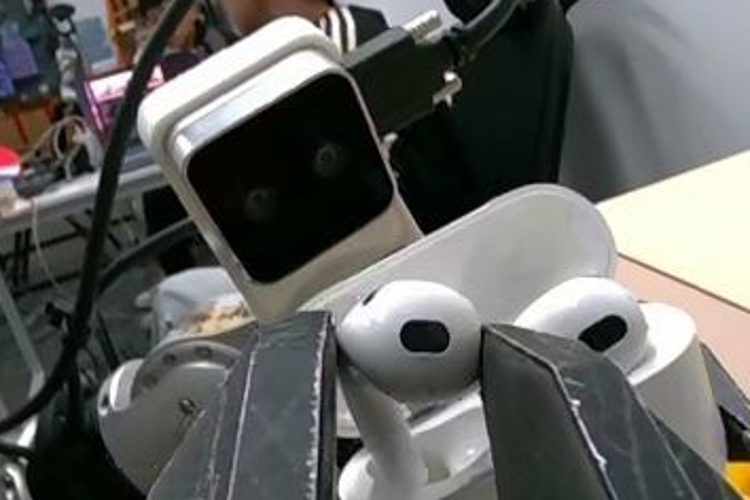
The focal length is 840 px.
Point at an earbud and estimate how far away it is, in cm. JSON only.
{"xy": [594, 310], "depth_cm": 12.3}
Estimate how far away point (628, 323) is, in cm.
12.3
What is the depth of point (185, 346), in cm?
26.9
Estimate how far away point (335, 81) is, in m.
0.17
